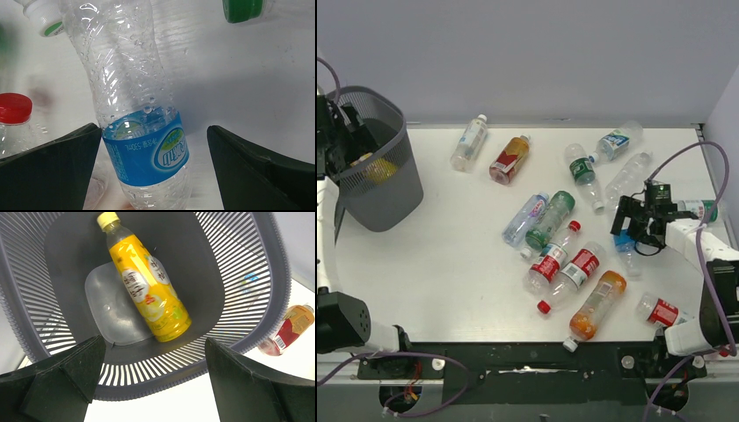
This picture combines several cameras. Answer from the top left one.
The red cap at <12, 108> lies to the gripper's left.
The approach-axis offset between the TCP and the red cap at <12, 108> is 25 mm.
